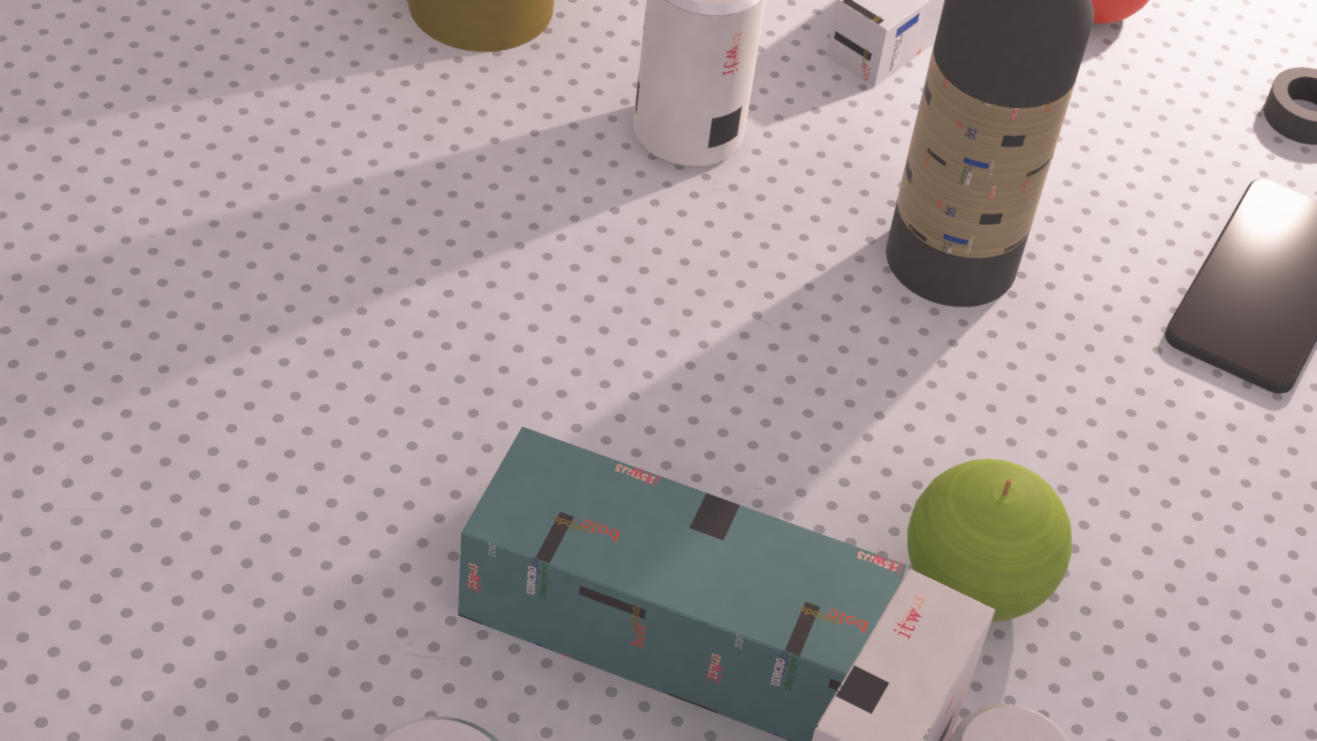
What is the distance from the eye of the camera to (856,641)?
1004 millimetres

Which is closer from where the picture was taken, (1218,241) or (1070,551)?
(1070,551)

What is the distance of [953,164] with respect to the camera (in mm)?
1168

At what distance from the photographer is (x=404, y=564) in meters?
1.093

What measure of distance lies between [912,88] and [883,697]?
0.580 meters

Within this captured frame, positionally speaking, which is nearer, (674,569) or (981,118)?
(674,569)

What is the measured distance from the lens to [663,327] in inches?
47.73

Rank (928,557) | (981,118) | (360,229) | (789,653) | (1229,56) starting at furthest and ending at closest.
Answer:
(1229,56) → (360,229) → (981,118) → (928,557) → (789,653)

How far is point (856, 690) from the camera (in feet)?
2.856

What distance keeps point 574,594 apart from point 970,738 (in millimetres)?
214

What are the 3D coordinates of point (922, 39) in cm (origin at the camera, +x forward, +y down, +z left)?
(137.2, -20.5, -16.3)

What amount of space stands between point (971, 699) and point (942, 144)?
0.964 ft

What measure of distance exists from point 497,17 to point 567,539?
422mm

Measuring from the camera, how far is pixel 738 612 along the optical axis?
100.9 cm

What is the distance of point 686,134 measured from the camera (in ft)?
4.176

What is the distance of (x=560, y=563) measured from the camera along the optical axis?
1.018m

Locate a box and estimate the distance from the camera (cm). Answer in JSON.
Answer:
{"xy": [670, 585], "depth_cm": 101.5}

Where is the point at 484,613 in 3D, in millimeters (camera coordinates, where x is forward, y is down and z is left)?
(1065, 117, 83)
